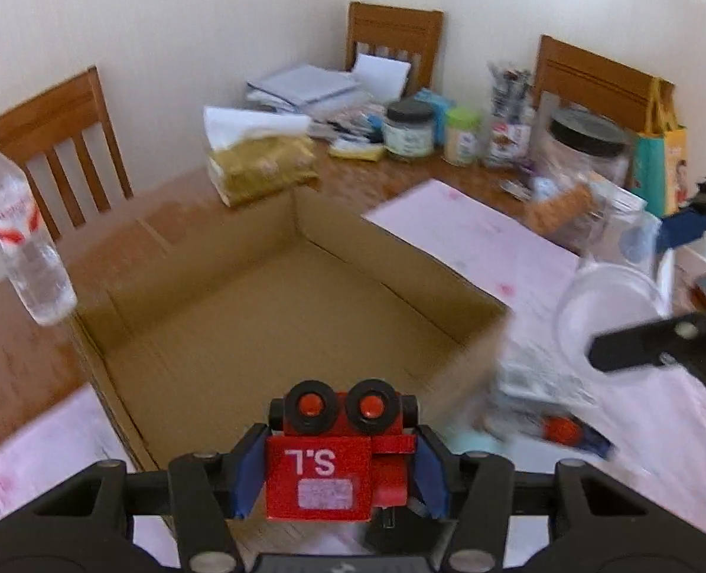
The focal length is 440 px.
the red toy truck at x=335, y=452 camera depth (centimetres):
12
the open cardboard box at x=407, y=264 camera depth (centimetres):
35
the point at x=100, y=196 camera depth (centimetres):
106
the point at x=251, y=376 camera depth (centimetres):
33
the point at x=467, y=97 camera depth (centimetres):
128
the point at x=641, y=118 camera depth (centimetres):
84
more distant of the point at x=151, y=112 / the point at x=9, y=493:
point at x=151, y=112
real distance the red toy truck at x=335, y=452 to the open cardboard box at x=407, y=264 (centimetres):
25
